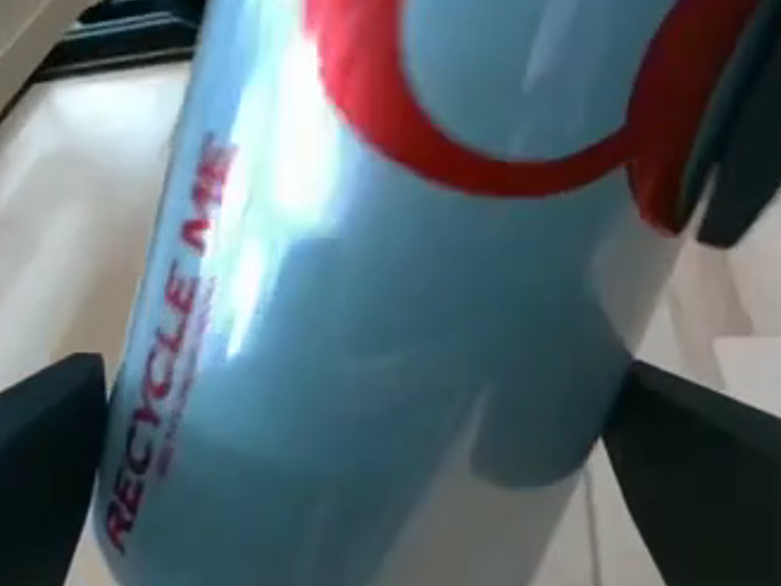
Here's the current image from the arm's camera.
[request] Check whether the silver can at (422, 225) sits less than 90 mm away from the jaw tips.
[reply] Yes.
